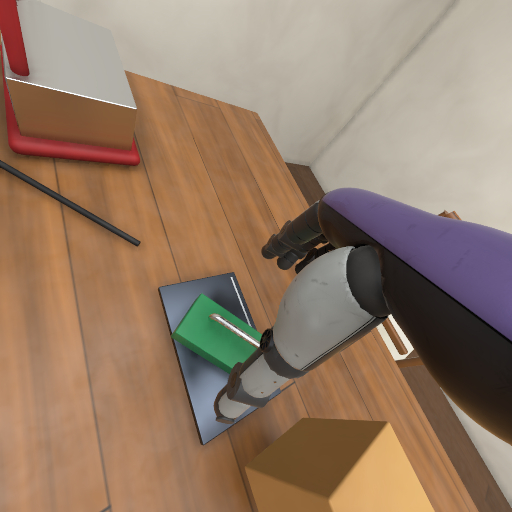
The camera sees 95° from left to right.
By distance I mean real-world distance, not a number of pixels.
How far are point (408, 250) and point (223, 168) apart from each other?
562mm

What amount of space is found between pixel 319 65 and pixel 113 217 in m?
1.786

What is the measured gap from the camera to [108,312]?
32.1 centimetres

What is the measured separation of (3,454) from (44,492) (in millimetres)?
53

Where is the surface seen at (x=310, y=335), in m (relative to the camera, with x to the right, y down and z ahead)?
(0.032, 0.046, 0.136)

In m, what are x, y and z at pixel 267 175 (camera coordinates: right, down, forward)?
(0.033, -0.234, 0.684)

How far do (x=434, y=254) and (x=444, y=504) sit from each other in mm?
664

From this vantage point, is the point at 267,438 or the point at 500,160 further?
the point at 500,160

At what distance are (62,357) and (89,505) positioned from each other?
0.490ft

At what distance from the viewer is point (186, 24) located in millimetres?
1102

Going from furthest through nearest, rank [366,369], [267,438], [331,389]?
[366,369], [331,389], [267,438]

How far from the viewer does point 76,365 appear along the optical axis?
279 millimetres

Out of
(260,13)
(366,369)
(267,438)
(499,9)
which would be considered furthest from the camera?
(499,9)

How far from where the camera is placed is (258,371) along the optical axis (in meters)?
0.175

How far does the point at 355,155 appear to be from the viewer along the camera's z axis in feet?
7.031

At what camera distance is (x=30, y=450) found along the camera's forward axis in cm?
23.2

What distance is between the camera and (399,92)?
1817mm

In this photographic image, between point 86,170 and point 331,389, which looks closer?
point 86,170

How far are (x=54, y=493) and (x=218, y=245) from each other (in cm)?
37.0

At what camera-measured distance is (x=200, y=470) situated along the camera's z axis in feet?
0.954

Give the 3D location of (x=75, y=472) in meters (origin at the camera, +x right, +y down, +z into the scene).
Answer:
(-0.184, 0.221, 0.240)

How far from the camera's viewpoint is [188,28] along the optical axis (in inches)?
44.01

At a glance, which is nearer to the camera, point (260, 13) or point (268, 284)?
point (268, 284)
